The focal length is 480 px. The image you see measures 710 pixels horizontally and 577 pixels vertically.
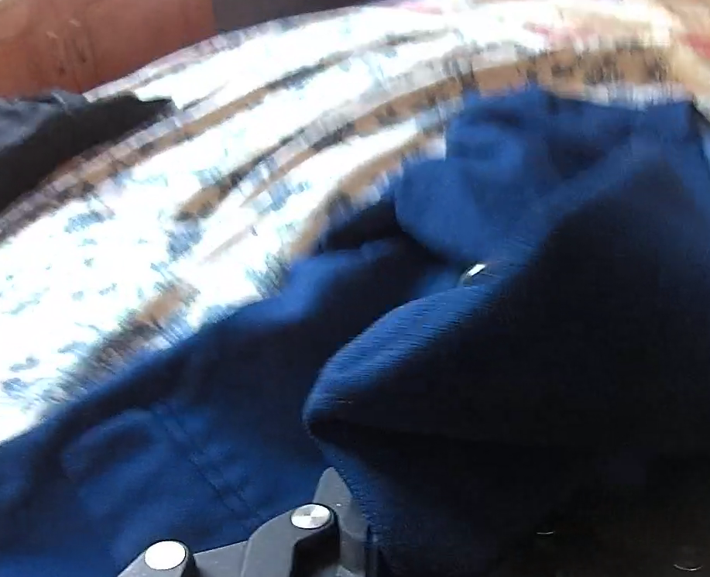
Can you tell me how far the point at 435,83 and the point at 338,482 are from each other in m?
0.360

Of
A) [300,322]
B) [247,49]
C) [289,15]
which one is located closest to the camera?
[300,322]

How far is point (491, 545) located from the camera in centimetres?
6.9

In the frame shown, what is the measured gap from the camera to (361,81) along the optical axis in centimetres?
43.2

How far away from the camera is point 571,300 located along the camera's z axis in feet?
0.219

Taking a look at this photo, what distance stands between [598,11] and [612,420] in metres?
0.962

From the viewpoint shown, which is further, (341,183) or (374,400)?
(341,183)

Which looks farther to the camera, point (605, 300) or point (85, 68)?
point (85, 68)

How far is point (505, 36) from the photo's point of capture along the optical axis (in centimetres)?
54.5

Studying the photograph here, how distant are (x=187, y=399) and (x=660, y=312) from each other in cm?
15.2

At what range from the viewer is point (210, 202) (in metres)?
0.303

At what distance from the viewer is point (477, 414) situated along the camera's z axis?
71 mm

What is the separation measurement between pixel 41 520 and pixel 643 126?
17.52 inches

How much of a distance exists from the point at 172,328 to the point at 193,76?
17.83 inches

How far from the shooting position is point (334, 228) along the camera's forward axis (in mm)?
234

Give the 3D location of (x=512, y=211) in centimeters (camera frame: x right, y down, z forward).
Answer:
(7.1, -3.6, 20.5)

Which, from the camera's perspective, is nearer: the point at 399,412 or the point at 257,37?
the point at 399,412

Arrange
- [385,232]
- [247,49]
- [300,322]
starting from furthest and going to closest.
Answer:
[247,49], [385,232], [300,322]

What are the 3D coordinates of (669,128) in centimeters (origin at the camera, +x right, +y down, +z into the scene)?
(24.7, -13.2, 30.6)

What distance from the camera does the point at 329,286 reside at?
7.51 inches

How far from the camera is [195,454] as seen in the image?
149 millimetres

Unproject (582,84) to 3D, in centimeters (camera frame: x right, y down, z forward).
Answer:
(22.4, -21.2, 41.2)

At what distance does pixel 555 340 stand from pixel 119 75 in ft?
3.775
